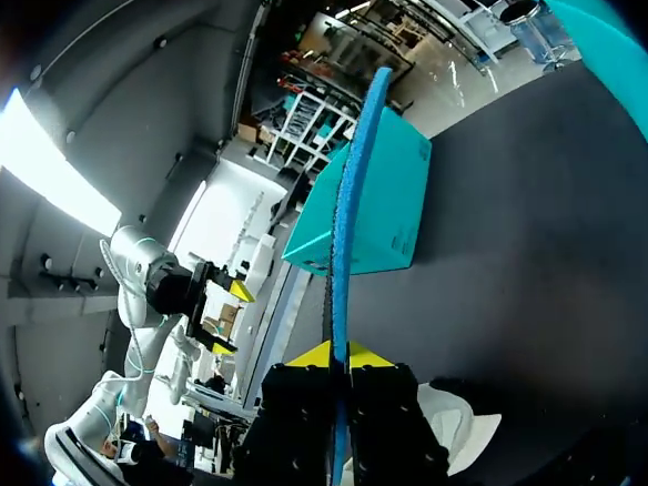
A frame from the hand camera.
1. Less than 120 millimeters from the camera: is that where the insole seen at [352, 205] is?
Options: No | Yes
Yes
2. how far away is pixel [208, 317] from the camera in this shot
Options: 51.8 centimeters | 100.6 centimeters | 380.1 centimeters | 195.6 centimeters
380.1 centimeters
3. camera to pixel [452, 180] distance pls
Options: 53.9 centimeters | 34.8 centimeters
34.8 centimeters
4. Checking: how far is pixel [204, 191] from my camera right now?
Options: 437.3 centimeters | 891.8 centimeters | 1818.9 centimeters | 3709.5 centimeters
437.3 centimeters
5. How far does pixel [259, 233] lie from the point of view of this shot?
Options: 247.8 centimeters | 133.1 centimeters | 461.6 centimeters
461.6 centimeters
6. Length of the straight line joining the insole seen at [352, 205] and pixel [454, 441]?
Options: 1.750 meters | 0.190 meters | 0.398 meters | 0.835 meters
0.190 meters
